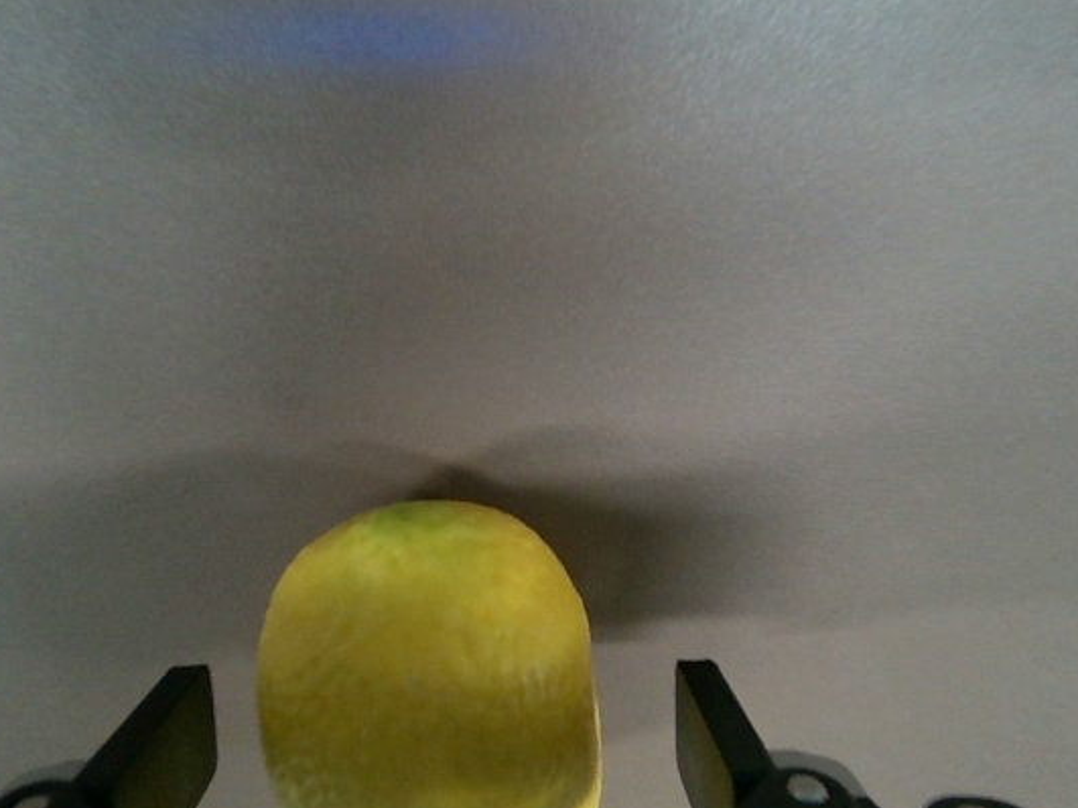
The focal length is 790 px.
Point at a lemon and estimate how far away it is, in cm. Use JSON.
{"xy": [427, 697], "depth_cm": 12.5}
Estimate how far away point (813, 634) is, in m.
0.175
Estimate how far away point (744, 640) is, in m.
0.177
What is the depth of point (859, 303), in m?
0.142
